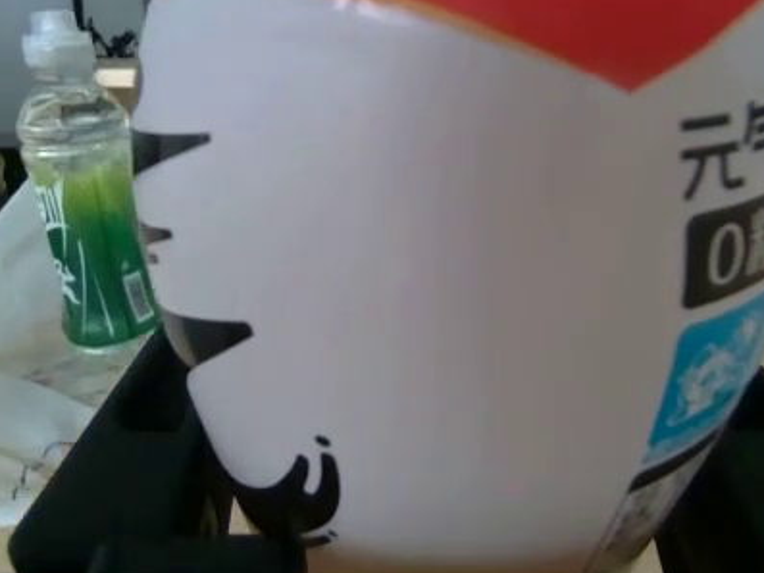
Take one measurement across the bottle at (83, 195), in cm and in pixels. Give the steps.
Physical size ≈ 21.5 cm
Edges: (56, 11), (106, 350)
Size in pixels = √((106 - 56)² + (350 - 11)²) = 343 px
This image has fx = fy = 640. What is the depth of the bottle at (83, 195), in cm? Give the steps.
Depth = focal length × physical size / size in pixels = 640 × 21.5 / 343 = 40.1 cm
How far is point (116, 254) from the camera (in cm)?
41.6
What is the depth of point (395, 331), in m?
0.057
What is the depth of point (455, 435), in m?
0.061
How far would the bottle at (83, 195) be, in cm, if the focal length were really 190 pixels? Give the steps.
Depth = focal length × physical size / size in pixels = 190 × 21.5 / 343 = 11.9 cm
